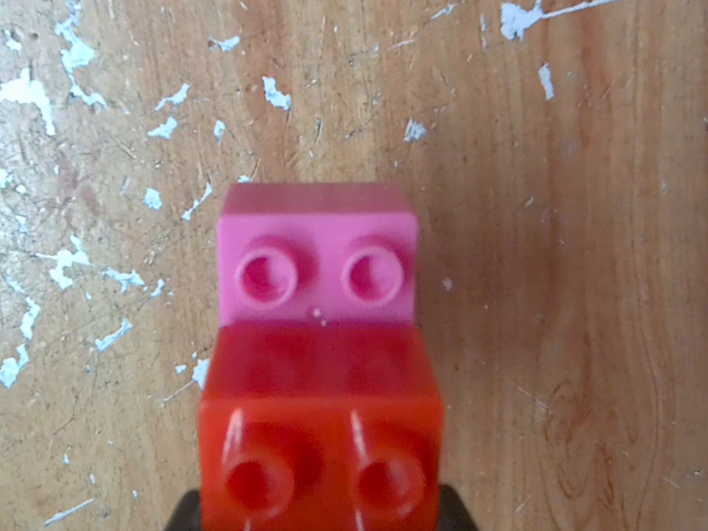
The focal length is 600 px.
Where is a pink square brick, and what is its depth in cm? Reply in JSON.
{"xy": [316, 244], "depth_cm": 8.8}
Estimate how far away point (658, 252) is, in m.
0.203
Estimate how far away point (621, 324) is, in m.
0.209
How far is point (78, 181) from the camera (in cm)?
18.9
